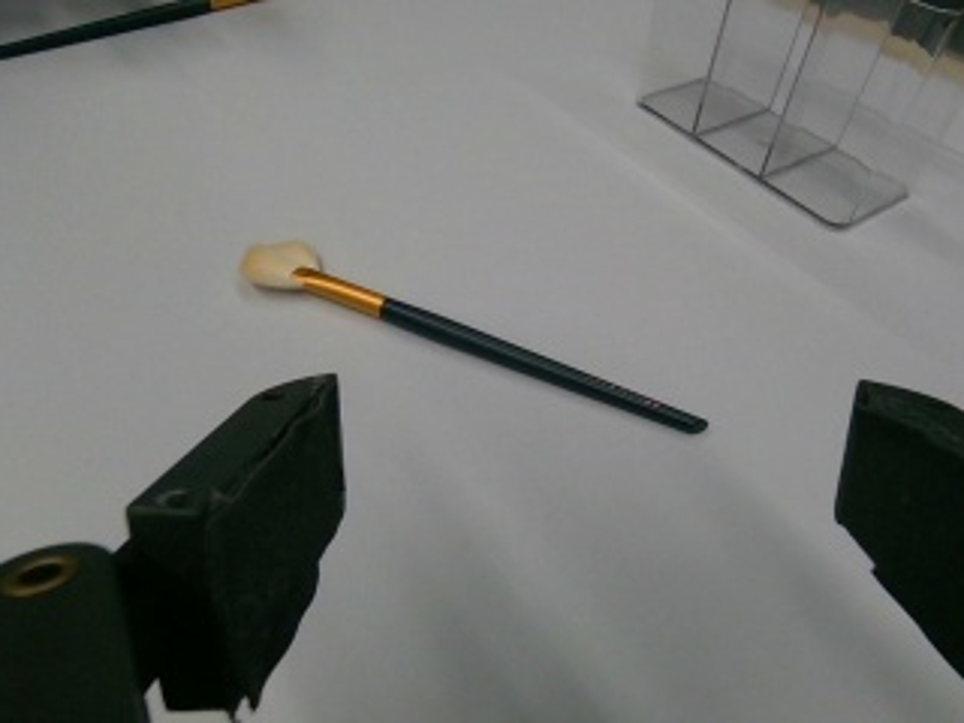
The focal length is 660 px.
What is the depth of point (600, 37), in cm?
38.4
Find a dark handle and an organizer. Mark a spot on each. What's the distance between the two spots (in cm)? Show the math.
Dark handle: at (435, 326), depth ≈ 21.1 cm
Organizer: at (811, 85), depth ≈ 25.0 cm
Offset in the image plane ≈ 16.8 cm
Depth offset = 25.0 − 21.1 = 3.9 cm
Straight-line distance = √(offset in the image plane² + depth offset²) = √(16.8² + 3.9²) = 17.2 cm
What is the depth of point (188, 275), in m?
0.23
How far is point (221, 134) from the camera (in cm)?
29.5
